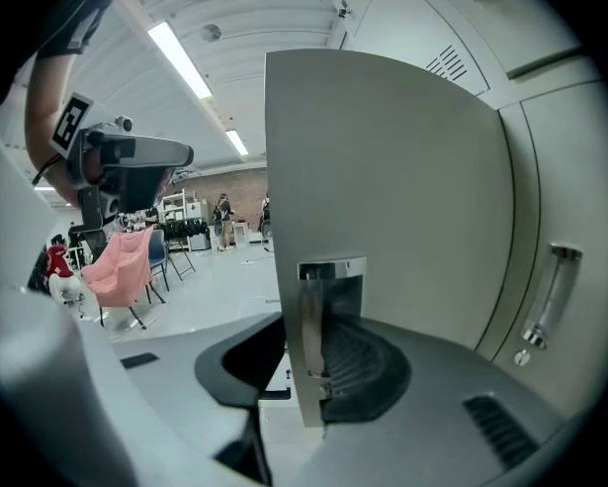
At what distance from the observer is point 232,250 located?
3.779m

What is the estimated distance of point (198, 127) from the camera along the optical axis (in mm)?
2153

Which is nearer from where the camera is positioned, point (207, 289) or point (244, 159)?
point (207, 289)

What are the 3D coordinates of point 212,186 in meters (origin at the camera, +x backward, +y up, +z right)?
(-4.003, 1.737, -2.832)

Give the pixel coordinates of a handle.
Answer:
(551, 295)

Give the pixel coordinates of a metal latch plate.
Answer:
(328, 271)

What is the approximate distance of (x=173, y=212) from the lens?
3.636 metres

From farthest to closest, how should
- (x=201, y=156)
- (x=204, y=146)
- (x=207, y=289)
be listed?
(x=201, y=156) > (x=204, y=146) > (x=207, y=289)

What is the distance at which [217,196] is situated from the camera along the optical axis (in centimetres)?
408.2

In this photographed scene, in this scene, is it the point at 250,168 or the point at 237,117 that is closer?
the point at 237,117

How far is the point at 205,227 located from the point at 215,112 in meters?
2.075

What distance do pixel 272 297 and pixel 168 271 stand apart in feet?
7.593

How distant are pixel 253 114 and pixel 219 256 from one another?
3.132 m

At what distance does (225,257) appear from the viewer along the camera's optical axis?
310.4cm

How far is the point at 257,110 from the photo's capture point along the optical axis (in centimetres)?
213.4

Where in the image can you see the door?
[383,187]

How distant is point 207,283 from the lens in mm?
1797

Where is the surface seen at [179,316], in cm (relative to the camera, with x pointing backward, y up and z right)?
(-107.1, -68.1, -114.7)

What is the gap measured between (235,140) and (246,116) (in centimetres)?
52.1

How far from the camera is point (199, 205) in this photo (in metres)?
3.734
